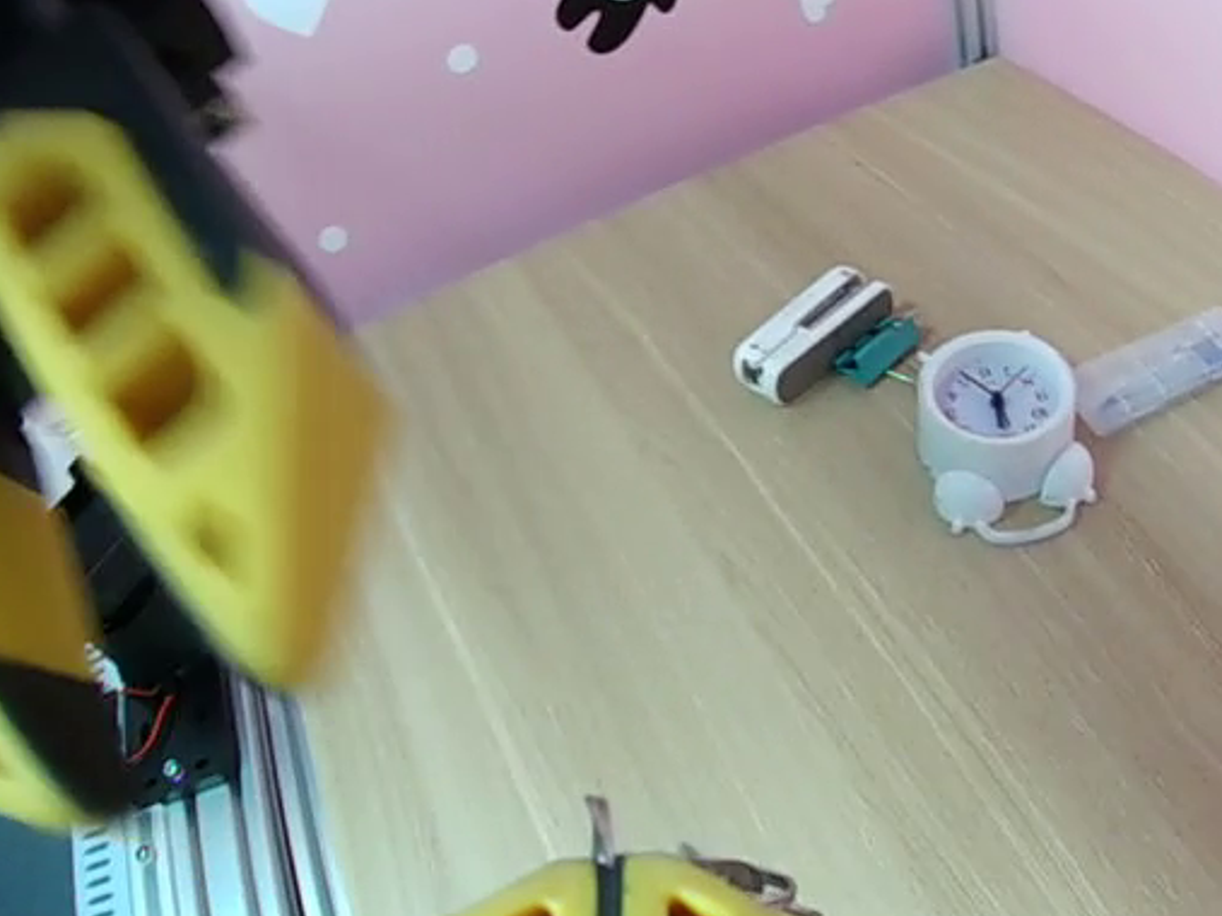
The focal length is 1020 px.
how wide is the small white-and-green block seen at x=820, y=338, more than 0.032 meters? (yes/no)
yes
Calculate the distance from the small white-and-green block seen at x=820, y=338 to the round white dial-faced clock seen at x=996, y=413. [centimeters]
11.9 centimeters
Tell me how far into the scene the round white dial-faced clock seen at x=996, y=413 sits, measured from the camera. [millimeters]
495 millimeters
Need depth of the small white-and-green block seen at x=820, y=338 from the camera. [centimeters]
57.5 centimeters
